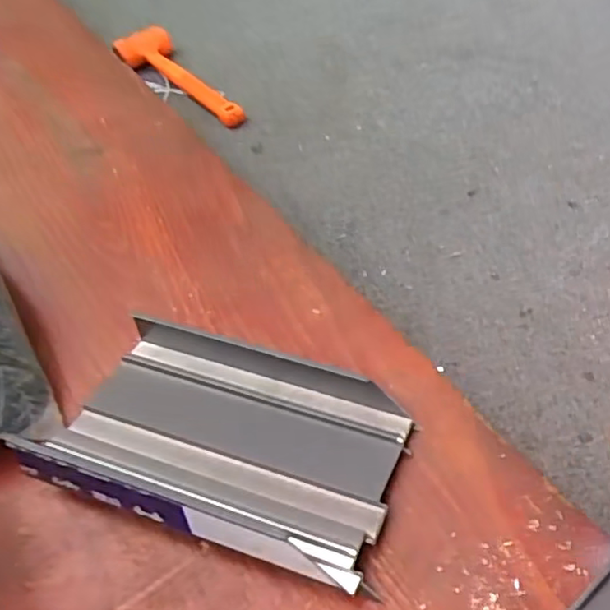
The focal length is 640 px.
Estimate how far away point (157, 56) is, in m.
0.86
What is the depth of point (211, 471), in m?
0.32
